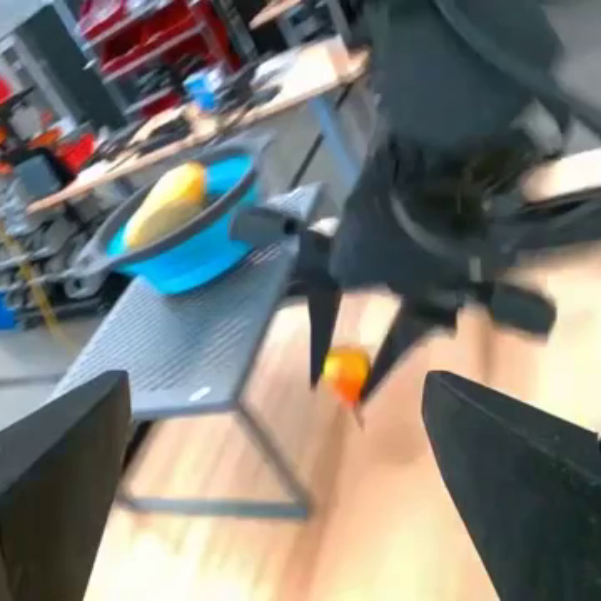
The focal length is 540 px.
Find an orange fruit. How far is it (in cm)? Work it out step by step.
Location: (344, 369)
Edges: (339, 400), (352, 347)
Span in pixels = √((352 − 339)² + (400 − 347)²) = 55 px
True span ≈ 3.5 cm
Distance from the camera = focal length × true span / span in pixels = 540 × 3.5 / 55 = 34.4 cm
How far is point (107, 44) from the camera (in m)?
4.70
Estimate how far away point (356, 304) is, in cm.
66.2
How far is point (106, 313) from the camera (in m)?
3.19
